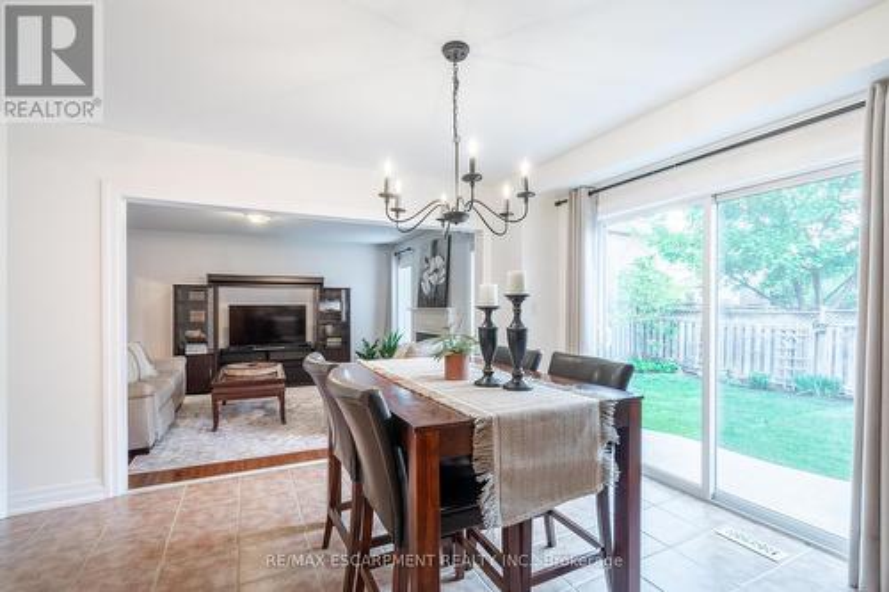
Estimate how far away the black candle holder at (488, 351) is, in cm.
182.6
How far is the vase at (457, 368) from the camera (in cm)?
196.7
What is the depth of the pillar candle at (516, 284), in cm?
175.4
